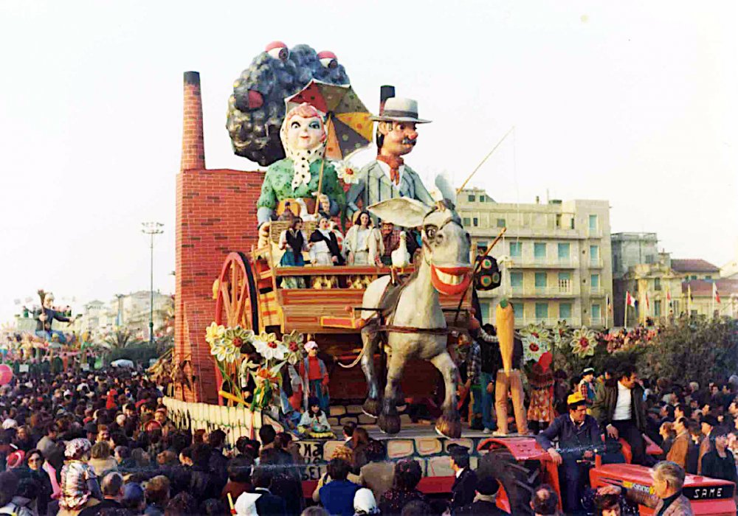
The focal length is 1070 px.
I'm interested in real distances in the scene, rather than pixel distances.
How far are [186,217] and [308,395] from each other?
470 cm

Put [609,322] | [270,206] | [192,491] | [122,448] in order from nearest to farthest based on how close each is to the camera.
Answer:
[192,491] < [122,448] < [270,206] < [609,322]

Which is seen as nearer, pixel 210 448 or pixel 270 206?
pixel 210 448

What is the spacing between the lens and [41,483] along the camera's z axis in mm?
8836

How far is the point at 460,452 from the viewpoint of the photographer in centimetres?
862

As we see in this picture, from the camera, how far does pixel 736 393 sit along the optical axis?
50.1ft

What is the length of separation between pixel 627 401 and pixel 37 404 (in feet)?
27.5

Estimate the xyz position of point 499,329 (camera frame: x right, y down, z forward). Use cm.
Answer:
(134, 73, 1100)

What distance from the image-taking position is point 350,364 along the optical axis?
11945 mm

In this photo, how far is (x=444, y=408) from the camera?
35.1ft

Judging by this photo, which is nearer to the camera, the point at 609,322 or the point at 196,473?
the point at 196,473

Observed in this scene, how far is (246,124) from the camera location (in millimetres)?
16516

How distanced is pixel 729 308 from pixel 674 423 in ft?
34.8

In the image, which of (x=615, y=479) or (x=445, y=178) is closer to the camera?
(x=615, y=479)

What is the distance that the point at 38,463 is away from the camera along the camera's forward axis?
9742 millimetres

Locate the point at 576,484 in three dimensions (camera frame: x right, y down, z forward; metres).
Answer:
(1.88, 2.06, 9.73)

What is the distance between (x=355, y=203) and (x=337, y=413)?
303 centimetres

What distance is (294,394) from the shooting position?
444 inches

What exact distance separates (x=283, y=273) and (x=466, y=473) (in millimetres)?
4274

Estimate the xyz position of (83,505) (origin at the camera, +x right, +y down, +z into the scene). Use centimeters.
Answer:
(-204, 177, 767)

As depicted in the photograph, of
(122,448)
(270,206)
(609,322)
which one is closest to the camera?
(122,448)

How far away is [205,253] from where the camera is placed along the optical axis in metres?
15.5

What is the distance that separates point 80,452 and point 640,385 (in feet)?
19.2
